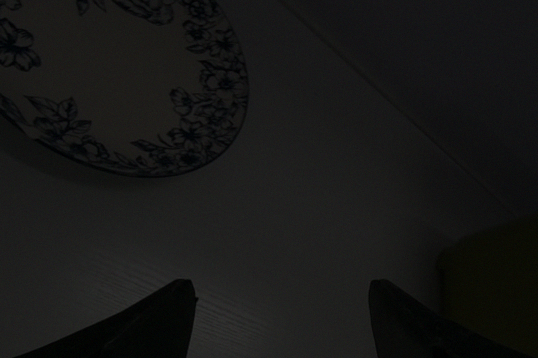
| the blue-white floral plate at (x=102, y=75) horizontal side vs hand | left |
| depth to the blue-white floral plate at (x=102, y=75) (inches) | 12 |
